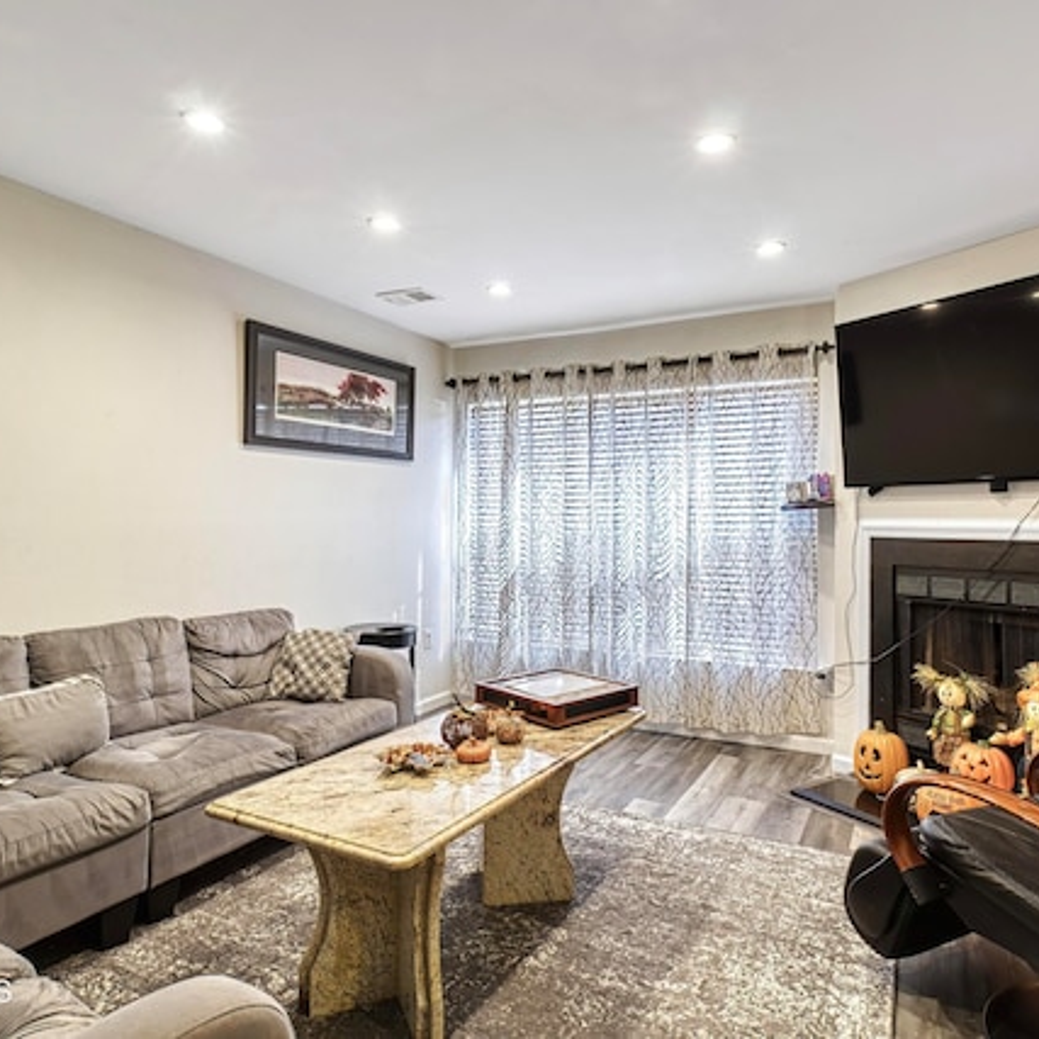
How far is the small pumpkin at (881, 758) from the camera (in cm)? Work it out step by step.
Opposite edges: (898, 734), (858, 784)
Actual size ≈ 30.9 cm
Apparent size = √((898 − 858)² + (784 − 734)²) = 64 px
Focal length ≈ 720 px
Distance = focal length × actual size / apparent size = 720 × 30.9 / 64 = 347.6 cm
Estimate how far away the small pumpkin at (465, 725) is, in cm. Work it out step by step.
Opposite edges: (439, 728), (490, 728)
Actual size ≈ 15.5 cm
Apparent size = 490 − 439 = 51 px
Distance = focal length × actual size / apparent size = 720 × 15.5 / 51 = 218.8 cm
